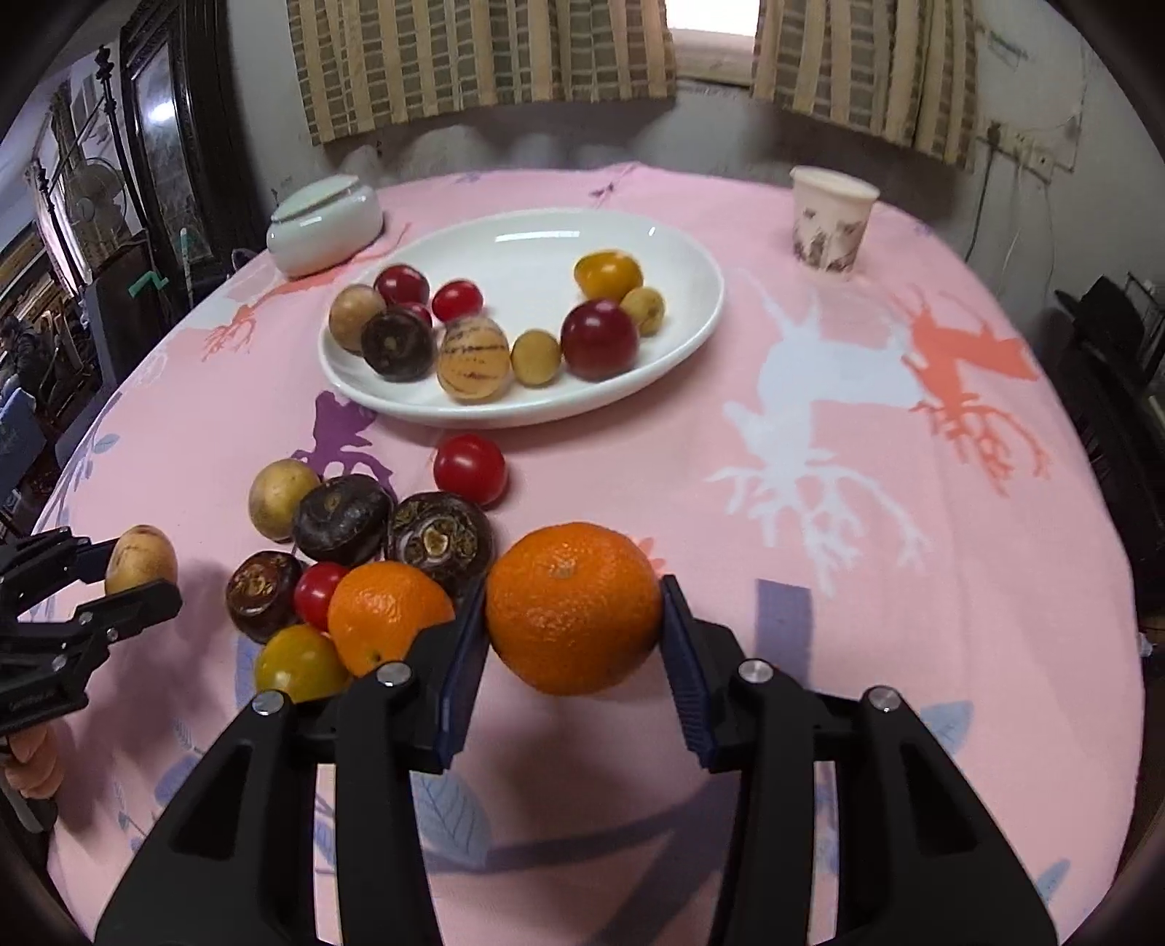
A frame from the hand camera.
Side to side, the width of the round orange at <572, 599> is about 1.7 inches.
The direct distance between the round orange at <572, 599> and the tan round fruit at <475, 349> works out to 5.4 inches.
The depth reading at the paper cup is 9.5 inches.
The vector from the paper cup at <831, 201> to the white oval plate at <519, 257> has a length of 9.7 inches.
